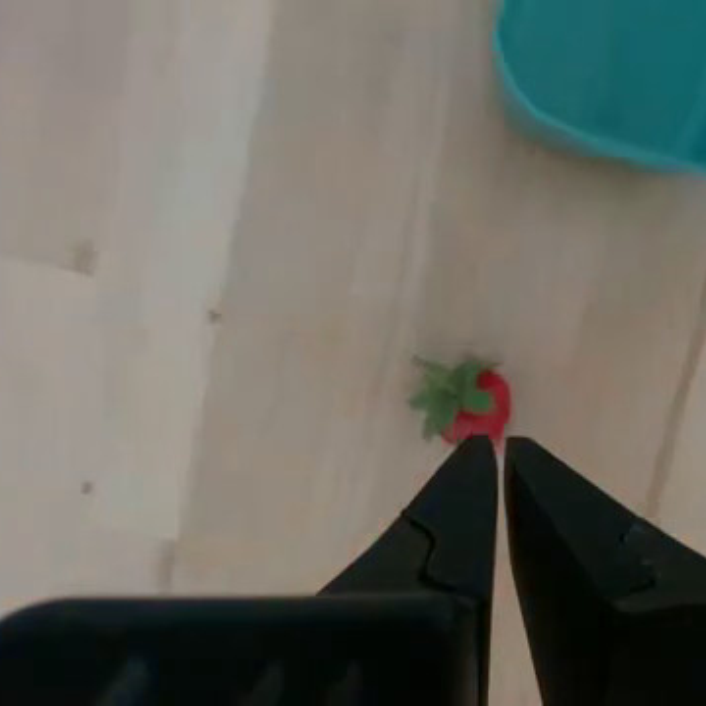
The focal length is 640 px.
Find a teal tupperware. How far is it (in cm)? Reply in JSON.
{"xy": [665, 85], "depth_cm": 23.4}
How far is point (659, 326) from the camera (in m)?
0.249
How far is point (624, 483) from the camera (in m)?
0.257
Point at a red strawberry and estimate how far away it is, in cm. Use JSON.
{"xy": [461, 399], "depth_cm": 22.4}
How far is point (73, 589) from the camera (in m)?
0.244
